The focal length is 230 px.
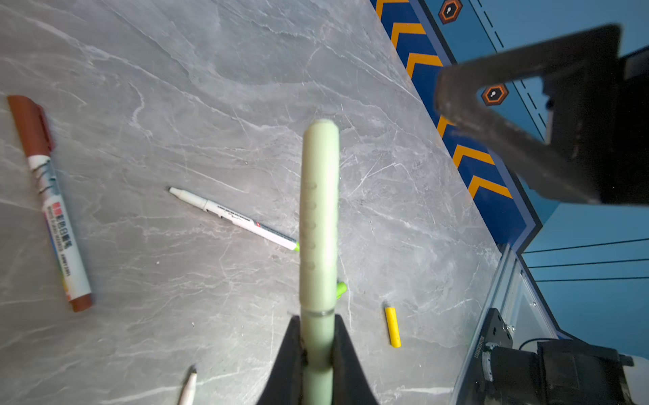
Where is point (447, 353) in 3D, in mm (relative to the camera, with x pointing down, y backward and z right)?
(211, -329, 189)

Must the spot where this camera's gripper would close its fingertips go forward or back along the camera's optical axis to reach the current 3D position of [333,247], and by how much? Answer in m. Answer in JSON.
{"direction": "back", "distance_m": 0.021}

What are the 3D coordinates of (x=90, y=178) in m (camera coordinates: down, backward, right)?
(-0.014, -0.168, -0.168)

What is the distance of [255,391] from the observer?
0.187 meters

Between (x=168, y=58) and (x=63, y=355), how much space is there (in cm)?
23.8

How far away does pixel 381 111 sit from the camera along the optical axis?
418 millimetres

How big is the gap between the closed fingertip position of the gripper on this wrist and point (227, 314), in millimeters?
130

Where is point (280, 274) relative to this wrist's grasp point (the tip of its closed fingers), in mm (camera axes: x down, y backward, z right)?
(20, -132, -37)

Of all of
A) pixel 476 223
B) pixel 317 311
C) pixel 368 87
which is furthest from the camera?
pixel 476 223

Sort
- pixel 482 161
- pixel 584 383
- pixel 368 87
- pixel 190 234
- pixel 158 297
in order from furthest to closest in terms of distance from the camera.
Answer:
pixel 482 161, pixel 368 87, pixel 584 383, pixel 190 234, pixel 158 297

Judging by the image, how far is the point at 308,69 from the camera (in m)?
0.338

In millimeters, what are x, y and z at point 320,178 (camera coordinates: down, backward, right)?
(-6, -72, 1)

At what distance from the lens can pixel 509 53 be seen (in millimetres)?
85

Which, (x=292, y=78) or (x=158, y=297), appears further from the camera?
(x=292, y=78)

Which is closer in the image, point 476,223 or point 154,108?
point 154,108

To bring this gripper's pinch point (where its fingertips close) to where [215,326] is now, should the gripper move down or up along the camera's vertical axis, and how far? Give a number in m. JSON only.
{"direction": "down", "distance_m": 0.047}

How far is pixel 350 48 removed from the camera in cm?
42.1

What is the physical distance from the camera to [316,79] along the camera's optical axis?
343 mm

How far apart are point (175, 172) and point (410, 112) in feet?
1.479

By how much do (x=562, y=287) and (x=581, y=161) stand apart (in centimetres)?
66.3

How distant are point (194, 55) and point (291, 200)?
0.582 feet

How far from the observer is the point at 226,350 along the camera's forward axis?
0.184 m

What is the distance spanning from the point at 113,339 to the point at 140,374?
29 millimetres

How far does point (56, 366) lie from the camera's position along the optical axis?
5.34 inches

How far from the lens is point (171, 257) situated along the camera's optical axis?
182mm

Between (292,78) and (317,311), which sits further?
(292,78)

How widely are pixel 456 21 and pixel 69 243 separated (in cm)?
69.2
